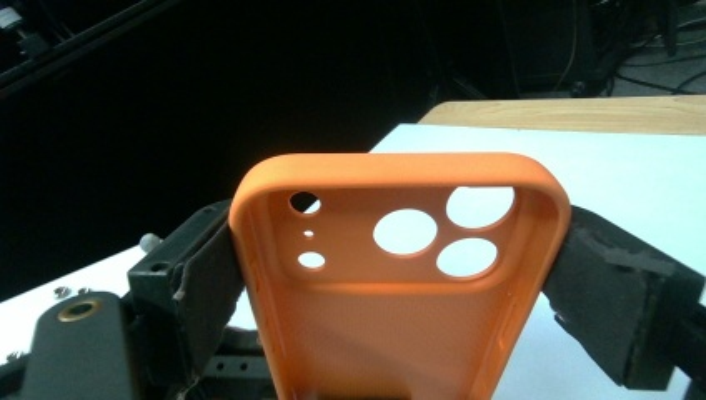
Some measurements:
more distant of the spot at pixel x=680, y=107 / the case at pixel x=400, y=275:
the spot at pixel x=680, y=107
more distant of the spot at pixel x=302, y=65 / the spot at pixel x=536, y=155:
the spot at pixel x=302, y=65
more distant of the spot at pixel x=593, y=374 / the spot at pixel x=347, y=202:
the spot at pixel x=593, y=374
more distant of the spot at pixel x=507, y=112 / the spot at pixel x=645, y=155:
the spot at pixel x=507, y=112
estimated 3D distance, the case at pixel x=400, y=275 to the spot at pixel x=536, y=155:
33 centimetres
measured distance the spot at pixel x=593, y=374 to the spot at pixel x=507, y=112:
36 centimetres
